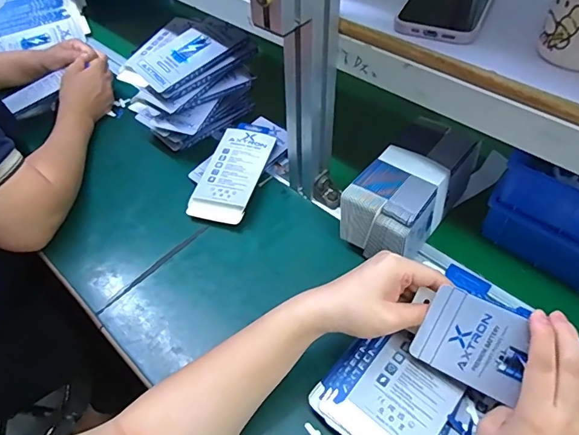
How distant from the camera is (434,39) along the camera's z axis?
16.11 inches

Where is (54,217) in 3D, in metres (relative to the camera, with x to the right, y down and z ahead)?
(-0.294, 0.000, 0.546)

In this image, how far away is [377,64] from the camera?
0.452 meters

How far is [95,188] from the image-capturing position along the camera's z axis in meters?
0.638

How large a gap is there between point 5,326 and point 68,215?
24.2 centimetres

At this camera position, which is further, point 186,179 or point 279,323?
point 186,179

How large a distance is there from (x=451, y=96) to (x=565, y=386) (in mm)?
255

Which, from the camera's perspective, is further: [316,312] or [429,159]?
[429,159]

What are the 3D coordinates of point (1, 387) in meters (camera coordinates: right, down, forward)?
(-0.479, 0.282, 0.721)

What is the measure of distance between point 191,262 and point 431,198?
291mm

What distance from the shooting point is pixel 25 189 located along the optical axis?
0.509 metres

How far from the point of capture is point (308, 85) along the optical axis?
0.484 meters

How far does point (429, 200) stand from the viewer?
0.490m

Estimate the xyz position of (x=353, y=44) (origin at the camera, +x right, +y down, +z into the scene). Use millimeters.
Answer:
(64, -175, 460)

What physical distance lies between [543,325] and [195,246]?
379 mm

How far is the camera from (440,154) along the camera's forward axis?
0.527 meters

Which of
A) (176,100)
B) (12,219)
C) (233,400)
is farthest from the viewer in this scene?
(176,100)

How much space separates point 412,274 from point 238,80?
399 mm

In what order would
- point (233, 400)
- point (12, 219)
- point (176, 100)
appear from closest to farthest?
point (233, 400) < point (12, 219) < point (176, 100)

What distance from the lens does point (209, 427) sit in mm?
379

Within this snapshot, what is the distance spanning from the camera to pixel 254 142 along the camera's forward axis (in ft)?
2.084

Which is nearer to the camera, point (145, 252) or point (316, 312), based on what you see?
point (316, 312)

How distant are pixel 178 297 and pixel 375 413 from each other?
24.9 cm
